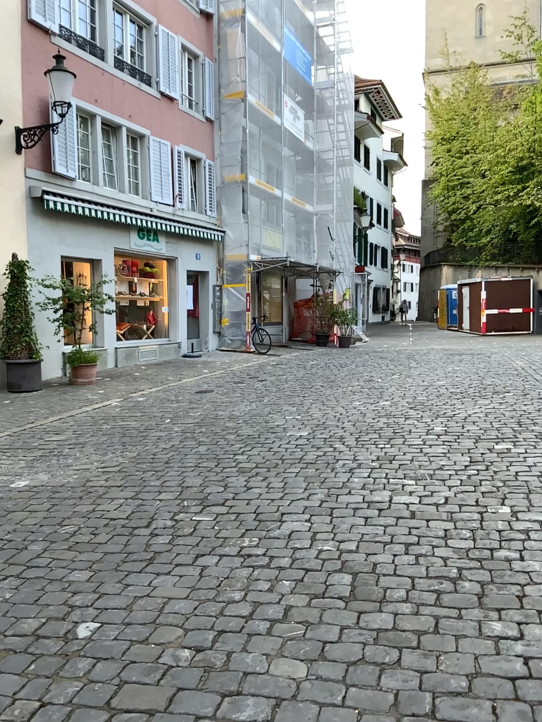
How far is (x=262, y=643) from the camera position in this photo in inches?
94.0

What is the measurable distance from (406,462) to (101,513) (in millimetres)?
2303

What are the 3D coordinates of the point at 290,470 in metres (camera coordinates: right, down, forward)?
(0.15, 0.88, 4.70)

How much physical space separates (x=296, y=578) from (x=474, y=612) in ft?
2.74

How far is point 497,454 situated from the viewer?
4.73 m

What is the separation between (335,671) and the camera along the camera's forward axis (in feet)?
7.13

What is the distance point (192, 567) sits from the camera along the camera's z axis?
312cm

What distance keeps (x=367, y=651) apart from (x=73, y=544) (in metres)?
1.99

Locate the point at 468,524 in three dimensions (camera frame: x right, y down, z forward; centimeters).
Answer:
(111, 94, 340)

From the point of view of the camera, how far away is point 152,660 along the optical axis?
233 cm

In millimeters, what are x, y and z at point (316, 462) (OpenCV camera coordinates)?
(357, 842, 4875)

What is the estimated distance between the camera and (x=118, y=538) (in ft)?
11.8

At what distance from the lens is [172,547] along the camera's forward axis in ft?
11.1

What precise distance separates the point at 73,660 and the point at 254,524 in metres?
1.45

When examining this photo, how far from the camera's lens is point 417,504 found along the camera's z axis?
3770mm

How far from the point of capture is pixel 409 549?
123 inches
